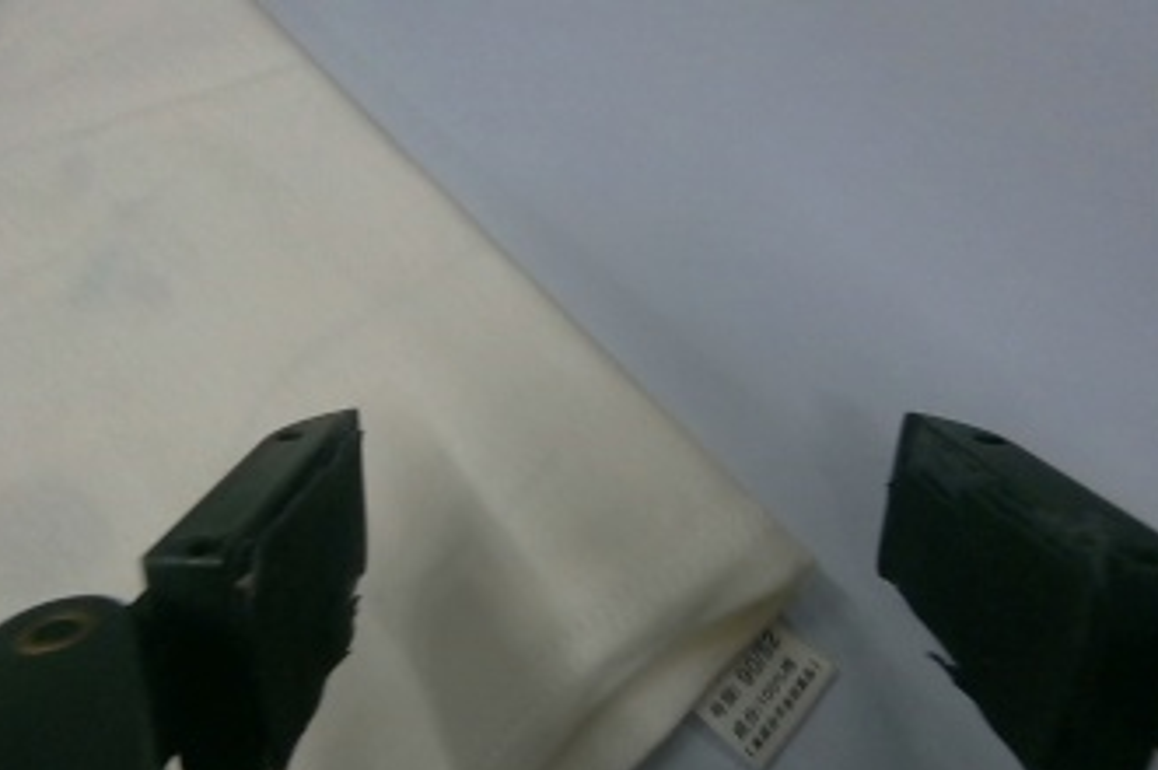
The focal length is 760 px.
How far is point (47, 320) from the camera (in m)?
0.148
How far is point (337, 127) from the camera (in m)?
0.168
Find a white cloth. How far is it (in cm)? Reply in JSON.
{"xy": [145, 264], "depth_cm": 15.3}
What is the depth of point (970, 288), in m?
0.140
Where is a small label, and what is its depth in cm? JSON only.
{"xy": [764, 694], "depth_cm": 10.9}
